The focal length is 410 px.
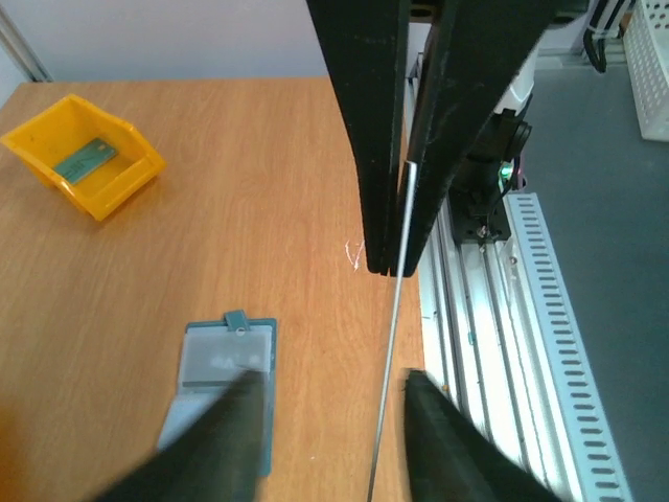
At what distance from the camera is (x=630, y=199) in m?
0.530

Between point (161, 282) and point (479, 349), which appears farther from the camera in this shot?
point (161, 282)

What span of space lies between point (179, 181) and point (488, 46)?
57.5 cm

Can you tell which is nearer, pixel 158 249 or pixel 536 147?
pixel 158 249

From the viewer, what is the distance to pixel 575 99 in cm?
64.2

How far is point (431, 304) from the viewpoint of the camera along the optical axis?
46.9 centimetres

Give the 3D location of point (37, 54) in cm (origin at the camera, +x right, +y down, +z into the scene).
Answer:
(-54.4, -35.7, 75.0)

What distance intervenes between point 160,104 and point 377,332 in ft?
1.769

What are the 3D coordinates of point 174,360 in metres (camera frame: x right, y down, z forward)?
(-0.172, 0.123, 0.446)

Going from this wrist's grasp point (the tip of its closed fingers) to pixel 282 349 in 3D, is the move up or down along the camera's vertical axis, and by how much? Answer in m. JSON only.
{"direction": "down", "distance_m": 0.077}

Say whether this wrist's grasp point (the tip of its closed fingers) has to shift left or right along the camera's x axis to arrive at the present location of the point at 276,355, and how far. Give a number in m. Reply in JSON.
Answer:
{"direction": "left", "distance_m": 0.060}

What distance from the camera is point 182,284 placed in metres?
0.497

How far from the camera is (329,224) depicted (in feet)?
1.762

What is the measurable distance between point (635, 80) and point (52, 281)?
0.882 metres

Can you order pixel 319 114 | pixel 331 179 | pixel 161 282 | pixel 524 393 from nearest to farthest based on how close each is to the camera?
pixel 524 393 < pixel 161 282 < pixel 331 179 < pixel 319 114

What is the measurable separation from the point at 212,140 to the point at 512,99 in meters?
0.434

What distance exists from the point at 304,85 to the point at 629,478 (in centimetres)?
67.1

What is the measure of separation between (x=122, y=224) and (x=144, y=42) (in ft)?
1.235

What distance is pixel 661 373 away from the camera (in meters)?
0.408

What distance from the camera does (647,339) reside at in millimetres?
428

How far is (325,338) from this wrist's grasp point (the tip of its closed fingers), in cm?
36.2

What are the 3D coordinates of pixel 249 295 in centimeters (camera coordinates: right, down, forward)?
(-9.7, 5.6, 48.6)

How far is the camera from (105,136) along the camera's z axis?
61.7 centimetres

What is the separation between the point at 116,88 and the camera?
727 mm

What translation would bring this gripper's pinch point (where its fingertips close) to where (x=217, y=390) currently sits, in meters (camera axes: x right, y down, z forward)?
(-0.116, 0.112, 0.321)

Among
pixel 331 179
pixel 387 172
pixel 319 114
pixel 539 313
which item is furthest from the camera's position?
pixel 319 114

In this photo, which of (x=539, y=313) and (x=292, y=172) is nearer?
(x=539, y=313)
